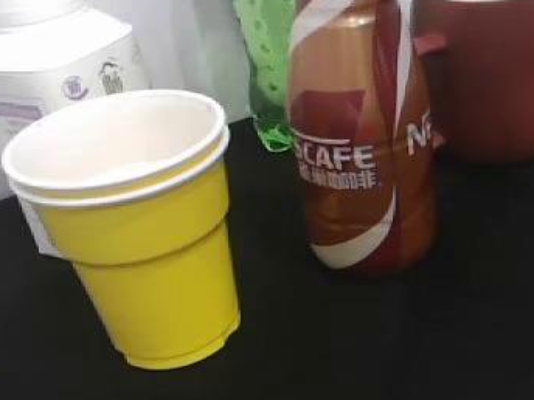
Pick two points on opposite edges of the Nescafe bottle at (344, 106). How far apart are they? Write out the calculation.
Physical span ≈ 5.4 cm
Opposite edges: (286, 106), (430, 106)
Span in pixels = 430 - 286 = 144 px
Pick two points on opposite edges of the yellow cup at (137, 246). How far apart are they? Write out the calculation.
Physical span ≈ 10.0 cm
Opposite edges: (104, 96), (164, 369)
Span in pixels = √((164 - 104)² + (369 - 96)²) = 280 px
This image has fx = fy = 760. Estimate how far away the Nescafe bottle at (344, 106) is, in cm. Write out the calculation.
Distance = focal length × physical span / span in pixels = 760 × 5.4 / 144 = 28.5 cm
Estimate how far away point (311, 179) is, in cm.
28.9
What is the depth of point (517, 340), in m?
0.27
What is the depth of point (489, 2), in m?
0.33
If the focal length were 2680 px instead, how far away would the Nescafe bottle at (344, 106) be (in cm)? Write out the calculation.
Distance = focal length × physical span / span in pixels = 2680 × 5.4 / 144 = 100.5 cm
